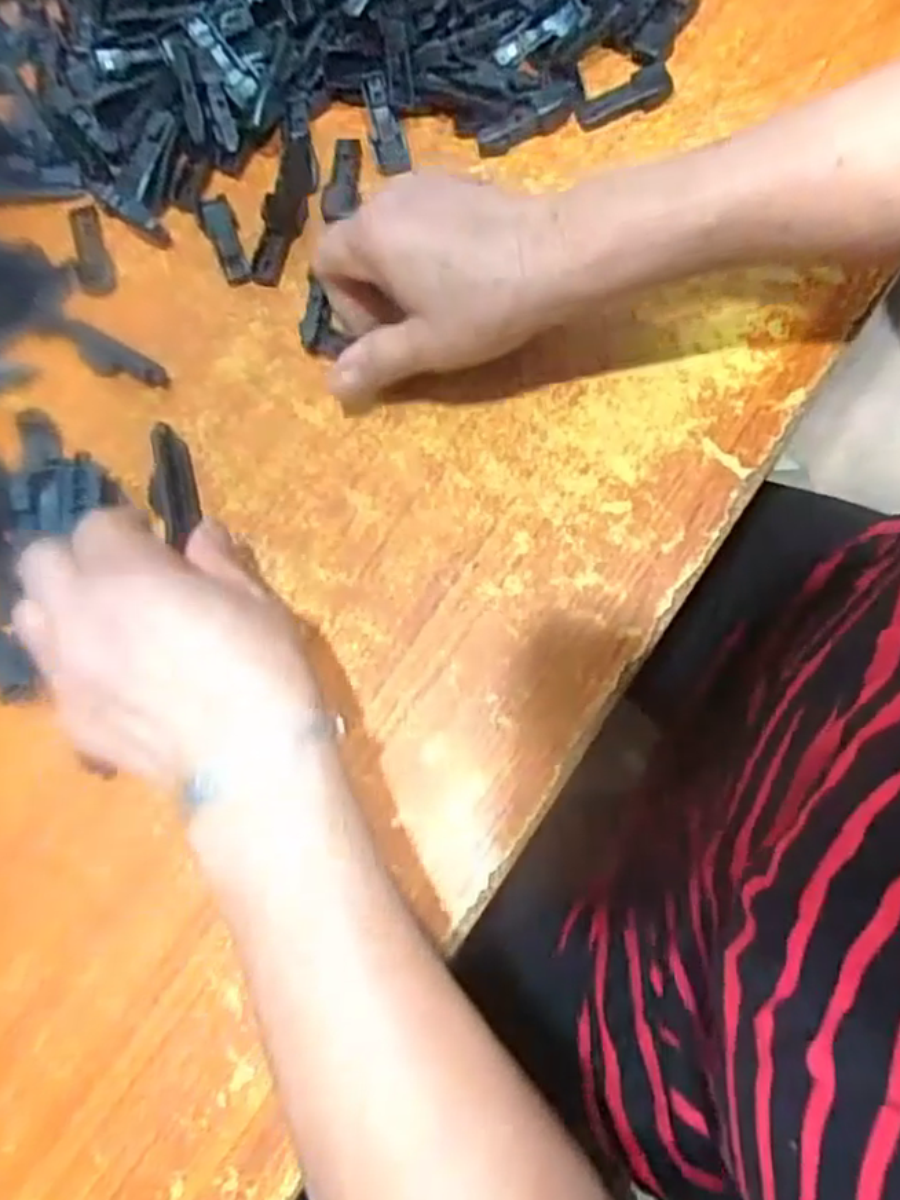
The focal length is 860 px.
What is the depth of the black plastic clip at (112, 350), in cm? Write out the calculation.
Opposite edges: (57, 326), (167, 387)
Actual span ≈ 6.1 cm
Apparent span = √((167 - 57)² + (387 - 326)²) = 126 px
Distance from the camera = focal length · actual span / apparent span = 860 · 6.1 / 126 = 41.6 cm
